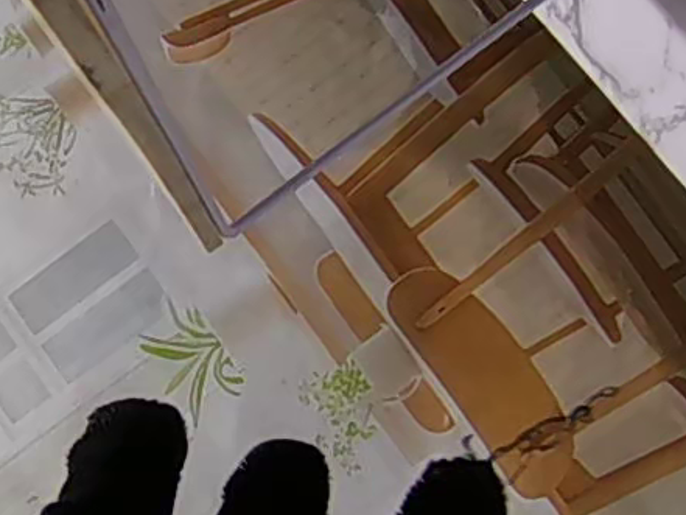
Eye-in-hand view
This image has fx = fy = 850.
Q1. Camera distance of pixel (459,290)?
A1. ~62.3 cm

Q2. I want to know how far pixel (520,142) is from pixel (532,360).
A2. ~15.0 cm

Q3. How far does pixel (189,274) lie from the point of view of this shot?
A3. ~60.1 cm

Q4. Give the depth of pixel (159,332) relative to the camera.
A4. ~58.9 cm

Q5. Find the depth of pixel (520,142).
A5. ~64.2 cm

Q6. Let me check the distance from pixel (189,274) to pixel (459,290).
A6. ~18.8 cm

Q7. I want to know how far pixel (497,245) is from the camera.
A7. ~63.1 cm

